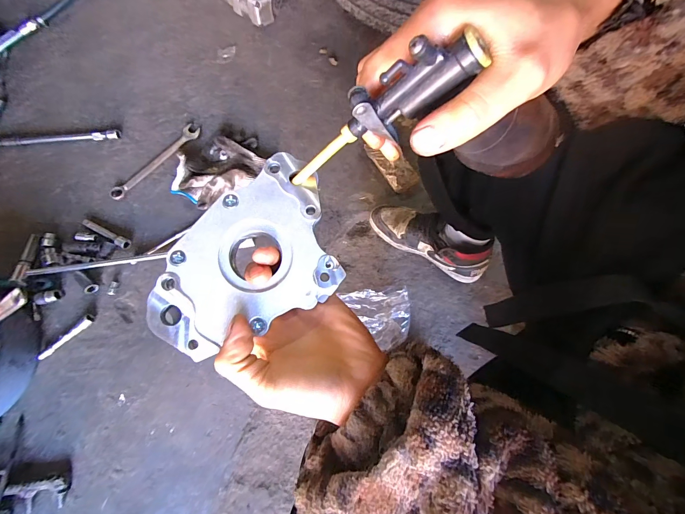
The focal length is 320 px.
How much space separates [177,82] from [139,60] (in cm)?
13.5

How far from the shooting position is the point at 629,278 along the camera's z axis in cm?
28.8

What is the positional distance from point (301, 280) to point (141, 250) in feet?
2.045

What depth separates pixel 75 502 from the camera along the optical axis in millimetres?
596

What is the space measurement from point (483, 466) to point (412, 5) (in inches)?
36.06

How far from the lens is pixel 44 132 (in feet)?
2.539

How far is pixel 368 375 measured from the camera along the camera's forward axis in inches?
8.55

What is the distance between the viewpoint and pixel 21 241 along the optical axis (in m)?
0.717

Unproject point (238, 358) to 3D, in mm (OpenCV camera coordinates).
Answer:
(-67, 65, 205)

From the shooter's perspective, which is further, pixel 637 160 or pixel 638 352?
pixel 637 160

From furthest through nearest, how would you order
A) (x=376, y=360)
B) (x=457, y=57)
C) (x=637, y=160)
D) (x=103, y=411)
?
1. (x=103, y=411)
2. (x=637, y=160)
3. (x=376, y=360)
4. (x=457, y=57)

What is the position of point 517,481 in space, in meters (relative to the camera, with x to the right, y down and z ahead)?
(0.109, 0.140, 0.199)

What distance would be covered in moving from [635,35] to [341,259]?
2.062ft

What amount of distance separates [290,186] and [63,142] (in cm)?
85.0

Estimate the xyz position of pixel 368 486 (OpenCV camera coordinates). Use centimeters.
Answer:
(1.4, 12.6, 17.5)

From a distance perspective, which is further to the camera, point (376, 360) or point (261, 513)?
point (261, 513)

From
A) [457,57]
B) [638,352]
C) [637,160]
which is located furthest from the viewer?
[637,160]

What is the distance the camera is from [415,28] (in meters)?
0.166

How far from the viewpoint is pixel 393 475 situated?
0.562 ft

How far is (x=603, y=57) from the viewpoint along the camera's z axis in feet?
0.621

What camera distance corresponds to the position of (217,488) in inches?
26.07

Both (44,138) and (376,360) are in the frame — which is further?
(44,138)

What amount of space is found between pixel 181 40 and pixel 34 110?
1.325 ft
